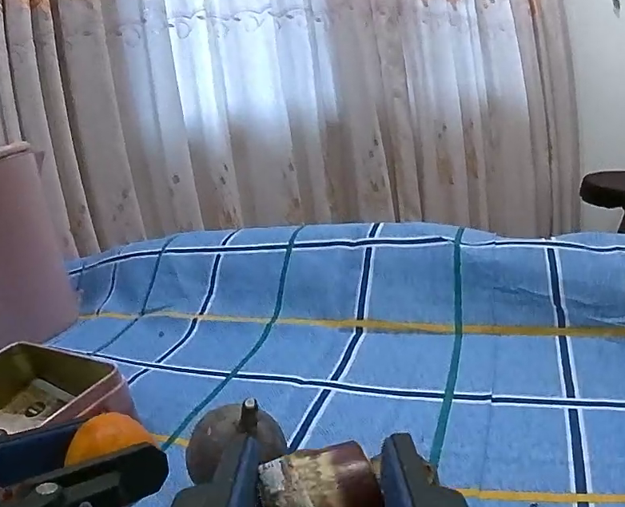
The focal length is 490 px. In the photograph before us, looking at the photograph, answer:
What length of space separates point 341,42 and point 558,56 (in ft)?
4.11

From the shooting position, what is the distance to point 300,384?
31.7 cm

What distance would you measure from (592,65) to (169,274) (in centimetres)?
237.3

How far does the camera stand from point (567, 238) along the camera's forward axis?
0.36m

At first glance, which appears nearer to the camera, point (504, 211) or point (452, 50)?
point (452, 50)

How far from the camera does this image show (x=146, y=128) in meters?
1.12

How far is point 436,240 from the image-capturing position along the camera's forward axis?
394 millimetres

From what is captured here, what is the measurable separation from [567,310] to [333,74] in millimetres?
1261

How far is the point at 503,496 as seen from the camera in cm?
19.3

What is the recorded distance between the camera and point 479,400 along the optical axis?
270 mm

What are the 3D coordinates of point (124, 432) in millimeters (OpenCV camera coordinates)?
(-67, 62, 156)

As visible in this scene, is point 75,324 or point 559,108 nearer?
point 75,324

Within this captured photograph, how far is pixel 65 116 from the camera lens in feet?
3.24

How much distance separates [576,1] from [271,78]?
69.39 inches

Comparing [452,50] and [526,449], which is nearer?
[526,449]

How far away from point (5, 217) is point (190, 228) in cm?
74.2

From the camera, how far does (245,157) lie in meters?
1.33

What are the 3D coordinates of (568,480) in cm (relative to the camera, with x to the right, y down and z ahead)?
(12.3, 10.4, 19.2)

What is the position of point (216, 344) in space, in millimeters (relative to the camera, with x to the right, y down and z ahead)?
(-80, 74, 395)

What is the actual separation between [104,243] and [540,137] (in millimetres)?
1818

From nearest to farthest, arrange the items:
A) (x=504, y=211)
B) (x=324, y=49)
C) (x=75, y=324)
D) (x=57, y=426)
(x=57, y=426), (x=75, y=324), (x=324, y=49), (x=504, y=211)

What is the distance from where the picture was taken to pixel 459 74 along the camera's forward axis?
1.70m

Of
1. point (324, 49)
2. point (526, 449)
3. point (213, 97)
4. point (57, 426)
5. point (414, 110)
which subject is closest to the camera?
point (57, 426)
